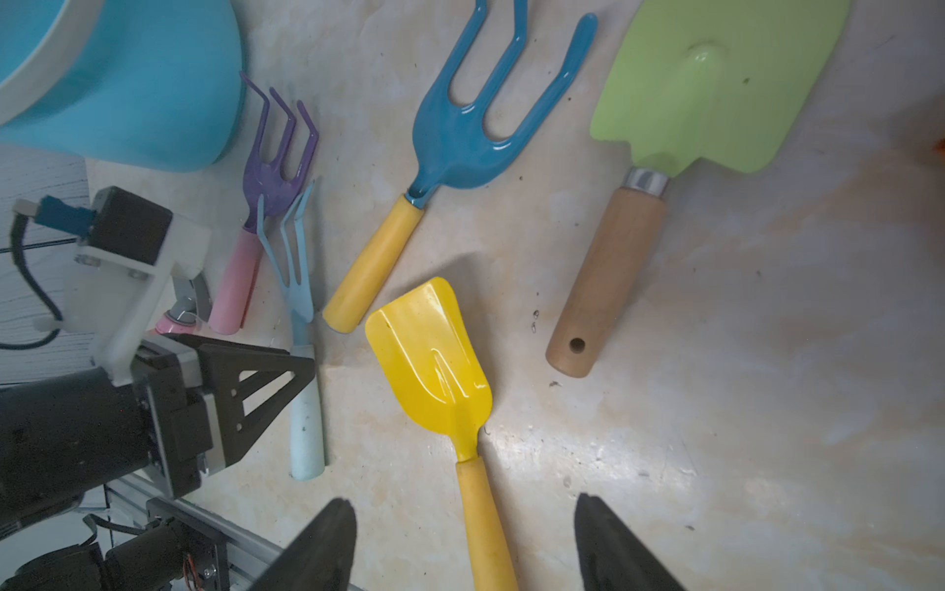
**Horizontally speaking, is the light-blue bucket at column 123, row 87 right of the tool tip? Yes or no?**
no

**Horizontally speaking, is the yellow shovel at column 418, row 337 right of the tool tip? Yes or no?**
no

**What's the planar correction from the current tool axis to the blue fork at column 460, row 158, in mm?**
left 4 mm; up 77 mm

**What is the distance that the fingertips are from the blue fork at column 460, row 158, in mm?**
159 mm

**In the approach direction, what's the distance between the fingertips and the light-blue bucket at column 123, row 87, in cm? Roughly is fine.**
19 cm

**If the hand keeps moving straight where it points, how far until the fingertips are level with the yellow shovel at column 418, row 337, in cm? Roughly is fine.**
11 cm

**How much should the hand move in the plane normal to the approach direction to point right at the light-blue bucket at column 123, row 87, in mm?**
left 223 mm; up 114 mm

